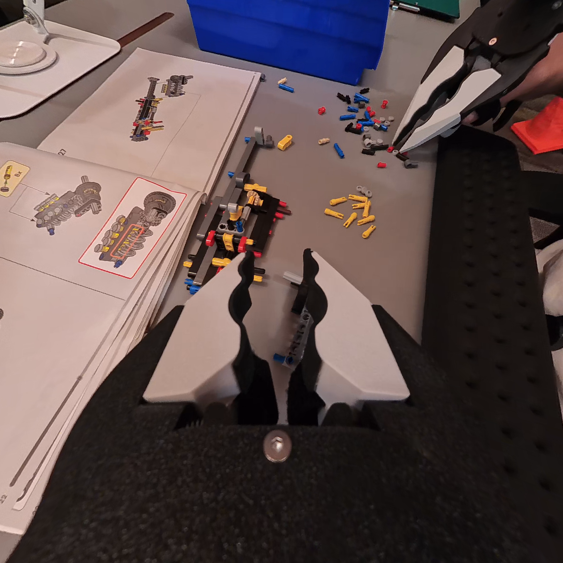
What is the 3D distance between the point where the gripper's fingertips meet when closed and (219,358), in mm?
90

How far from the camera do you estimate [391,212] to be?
0.27 metres

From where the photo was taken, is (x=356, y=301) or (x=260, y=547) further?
(x=356, y=301)

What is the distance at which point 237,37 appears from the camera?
1.178 ft

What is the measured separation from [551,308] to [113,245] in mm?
400

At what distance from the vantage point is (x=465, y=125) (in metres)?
0.32

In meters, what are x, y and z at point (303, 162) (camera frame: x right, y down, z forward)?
(0.026, -0.145, 0.288)

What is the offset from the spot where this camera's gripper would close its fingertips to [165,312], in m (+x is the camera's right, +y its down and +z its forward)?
(-0.095, 0.040, 0.041)

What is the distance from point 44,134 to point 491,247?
1.612 ft

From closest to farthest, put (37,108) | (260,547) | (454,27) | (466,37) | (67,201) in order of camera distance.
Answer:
1. (260,547)
2. (67,201)
3. (466,37)
4. (37,108)
5. (454,27)

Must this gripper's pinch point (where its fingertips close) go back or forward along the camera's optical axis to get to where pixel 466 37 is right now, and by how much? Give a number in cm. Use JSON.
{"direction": "forward", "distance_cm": 9.9}

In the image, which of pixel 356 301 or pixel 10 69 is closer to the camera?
pixel 356 301

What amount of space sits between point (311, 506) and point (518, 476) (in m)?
0.19

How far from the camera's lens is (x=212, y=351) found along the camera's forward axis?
7.5 cm

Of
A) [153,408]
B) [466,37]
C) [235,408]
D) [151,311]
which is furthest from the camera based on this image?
[466,37]

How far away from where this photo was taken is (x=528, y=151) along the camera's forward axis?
1.59m

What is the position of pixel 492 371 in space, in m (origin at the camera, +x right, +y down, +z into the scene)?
(0.155, 0.066, 0.174)

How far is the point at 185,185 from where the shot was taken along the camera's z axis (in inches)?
9.79

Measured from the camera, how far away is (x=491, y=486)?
0.05 m

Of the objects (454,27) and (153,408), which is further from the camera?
(454,27)

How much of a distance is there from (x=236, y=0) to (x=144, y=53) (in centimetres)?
15.7

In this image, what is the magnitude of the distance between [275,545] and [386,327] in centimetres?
6.6

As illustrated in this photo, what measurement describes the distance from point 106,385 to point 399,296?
22.0 centimetres

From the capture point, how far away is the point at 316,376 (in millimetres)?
72

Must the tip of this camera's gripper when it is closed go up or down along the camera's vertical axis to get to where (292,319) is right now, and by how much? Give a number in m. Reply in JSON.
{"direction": "down", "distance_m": 0.047}

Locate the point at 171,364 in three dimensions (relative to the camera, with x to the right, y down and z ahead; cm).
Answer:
(-3.3, 2.5, 7.1)

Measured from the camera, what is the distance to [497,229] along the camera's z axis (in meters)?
0.24
